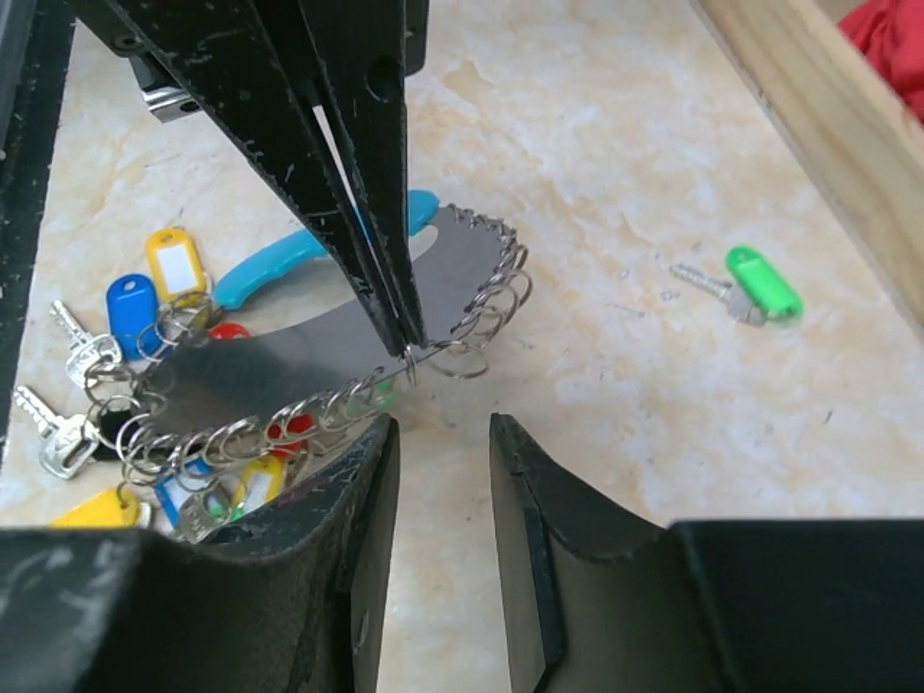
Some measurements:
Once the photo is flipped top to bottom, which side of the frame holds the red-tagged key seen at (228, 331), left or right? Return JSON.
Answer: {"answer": "left"}
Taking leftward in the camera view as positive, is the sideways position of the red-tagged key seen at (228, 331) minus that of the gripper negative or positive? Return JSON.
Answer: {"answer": "positive"}
